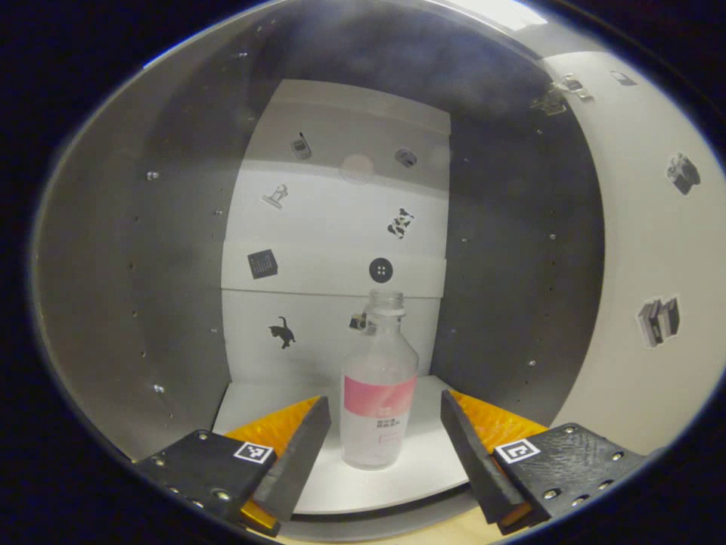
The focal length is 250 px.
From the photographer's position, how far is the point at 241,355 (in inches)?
13.01

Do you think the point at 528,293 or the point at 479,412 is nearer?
the point at 479,412

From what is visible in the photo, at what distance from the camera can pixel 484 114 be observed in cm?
30.2

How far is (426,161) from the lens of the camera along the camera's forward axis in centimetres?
40.4

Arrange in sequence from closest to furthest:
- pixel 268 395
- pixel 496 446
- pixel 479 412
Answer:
1. pixel 496 446
2. pixel 479 412
3. pixel 268 395

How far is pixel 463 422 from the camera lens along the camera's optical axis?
0.09 metres

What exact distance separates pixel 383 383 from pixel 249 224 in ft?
0.99

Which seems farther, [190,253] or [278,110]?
[278,110]

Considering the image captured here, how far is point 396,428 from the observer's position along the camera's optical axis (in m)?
0.16

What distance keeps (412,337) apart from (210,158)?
425 millimetres

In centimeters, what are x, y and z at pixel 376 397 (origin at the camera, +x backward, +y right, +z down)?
(-15.6, 0.8, 10.5)

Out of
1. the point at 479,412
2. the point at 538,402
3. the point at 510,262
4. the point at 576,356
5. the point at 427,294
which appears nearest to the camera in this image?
the point at 479,412

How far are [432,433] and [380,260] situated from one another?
298 millimetres

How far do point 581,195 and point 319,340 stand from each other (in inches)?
16.36

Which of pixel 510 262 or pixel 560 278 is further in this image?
pixel 510 262

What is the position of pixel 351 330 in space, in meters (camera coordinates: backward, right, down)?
(-0.374, -0.020, 0.104)

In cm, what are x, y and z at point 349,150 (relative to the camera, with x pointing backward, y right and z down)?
(-36.4, -2.7, -23.6)

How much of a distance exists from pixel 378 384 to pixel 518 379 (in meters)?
0.20

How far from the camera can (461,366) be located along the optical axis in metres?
0.34

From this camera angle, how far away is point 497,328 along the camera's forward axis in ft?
0.92

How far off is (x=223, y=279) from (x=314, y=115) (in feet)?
1.14

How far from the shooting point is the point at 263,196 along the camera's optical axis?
1.078ft

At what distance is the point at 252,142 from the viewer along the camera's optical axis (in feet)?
1.03
